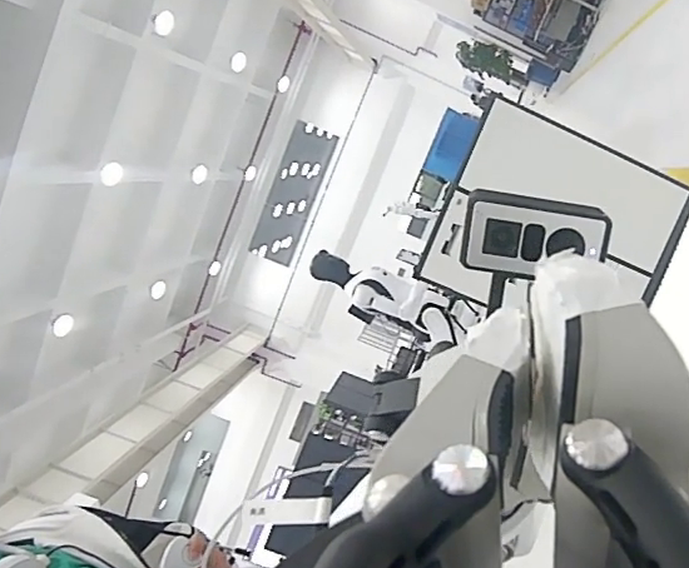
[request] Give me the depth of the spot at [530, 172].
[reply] 75.3 in
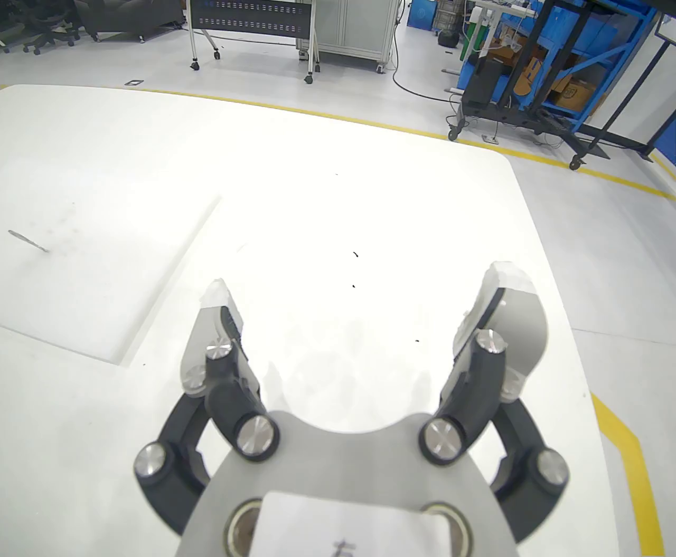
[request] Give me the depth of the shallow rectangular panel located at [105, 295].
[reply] 8.5 in
